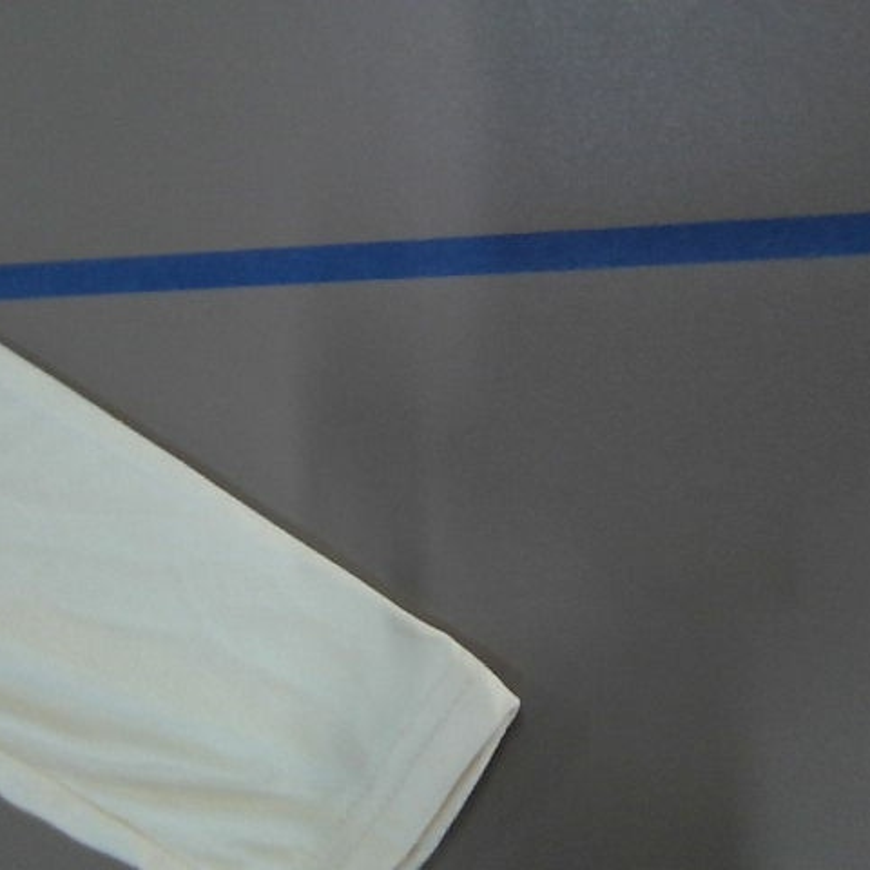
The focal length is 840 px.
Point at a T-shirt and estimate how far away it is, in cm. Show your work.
Position in the image: (145, 635)
Edges: (25, 811), (231, 496)
Span in pixels = sqrt((231 - 25)^2 + (811 - 496)^2) = 376 px
True span: about 10.7 cm
Depth = focal length * true span / span in pixels = 840 * 10.7 / 376 = 23.9 cm
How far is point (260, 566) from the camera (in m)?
0.225
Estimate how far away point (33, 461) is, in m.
0.236
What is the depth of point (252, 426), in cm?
22.8
